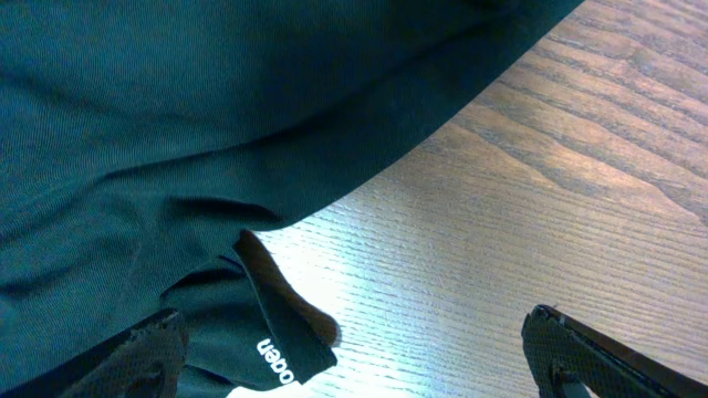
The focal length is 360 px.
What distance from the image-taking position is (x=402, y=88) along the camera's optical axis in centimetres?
17.4

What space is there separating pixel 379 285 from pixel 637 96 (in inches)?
6.66

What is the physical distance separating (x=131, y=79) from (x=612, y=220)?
0.831ft

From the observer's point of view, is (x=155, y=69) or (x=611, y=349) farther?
(x=155, y=69)

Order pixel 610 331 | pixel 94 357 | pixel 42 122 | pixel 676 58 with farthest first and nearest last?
1. pixel 610 331
2. pixel 676 58
3. pixel 42 122
4. pixel 94 357

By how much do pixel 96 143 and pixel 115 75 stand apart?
0.103 ft

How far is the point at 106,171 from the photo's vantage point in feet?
0.514

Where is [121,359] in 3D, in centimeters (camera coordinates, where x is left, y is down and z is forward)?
(4.6, 3.1, 6.9)

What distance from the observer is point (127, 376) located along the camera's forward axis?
0.234 ft

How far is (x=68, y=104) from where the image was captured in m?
0.155

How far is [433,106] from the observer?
0.583ft

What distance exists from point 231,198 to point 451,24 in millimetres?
134

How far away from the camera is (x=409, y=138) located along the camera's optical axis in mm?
180

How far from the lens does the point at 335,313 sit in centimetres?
19.6

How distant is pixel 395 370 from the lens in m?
0.203

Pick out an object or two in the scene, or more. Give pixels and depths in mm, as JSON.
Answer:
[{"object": "dark cloth", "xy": [199, 122], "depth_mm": 161}]

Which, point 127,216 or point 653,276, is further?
point 653,276

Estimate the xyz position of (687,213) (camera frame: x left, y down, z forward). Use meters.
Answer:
(-0.184, 0.008, 0.198)
